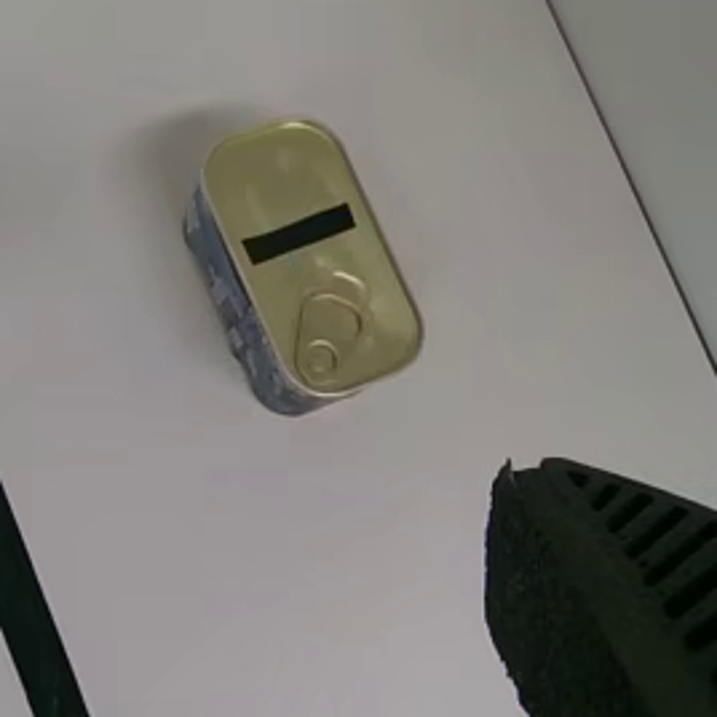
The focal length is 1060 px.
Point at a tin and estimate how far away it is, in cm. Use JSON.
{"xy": [306, 260], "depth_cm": 37.1}
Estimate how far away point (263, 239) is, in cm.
37.0
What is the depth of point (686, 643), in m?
0.083
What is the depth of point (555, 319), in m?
0.441
